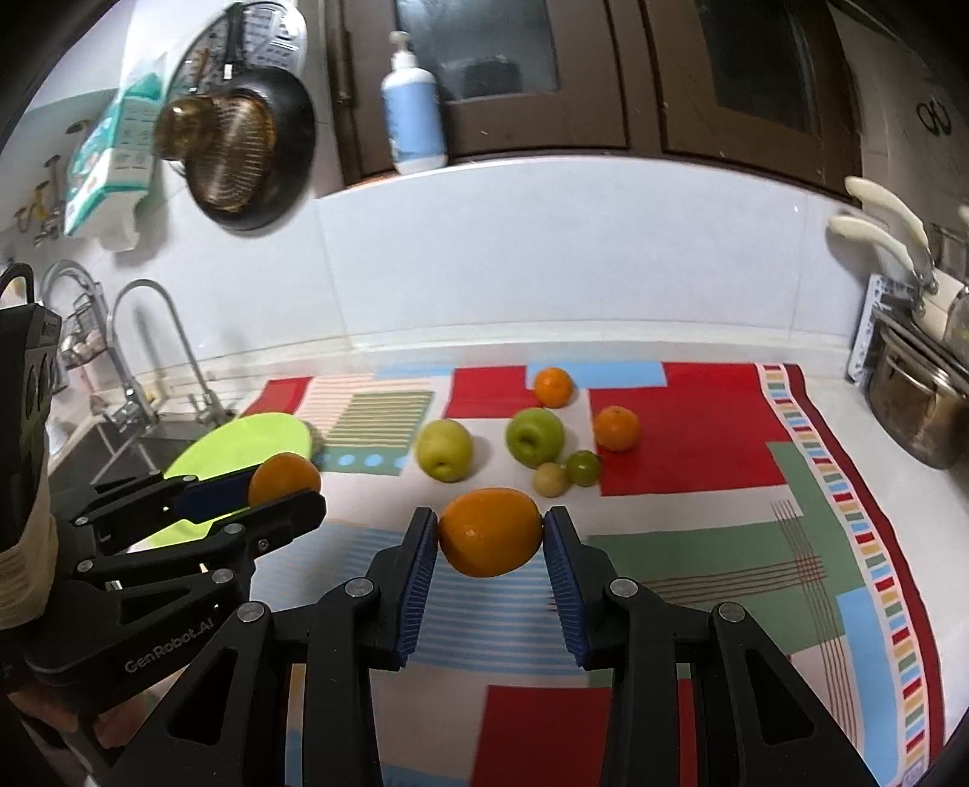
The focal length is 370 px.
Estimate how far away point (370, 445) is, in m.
0.360
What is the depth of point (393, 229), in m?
0.373
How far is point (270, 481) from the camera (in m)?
0.145
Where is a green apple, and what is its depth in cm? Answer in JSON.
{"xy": [533, 435], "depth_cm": 29.0}
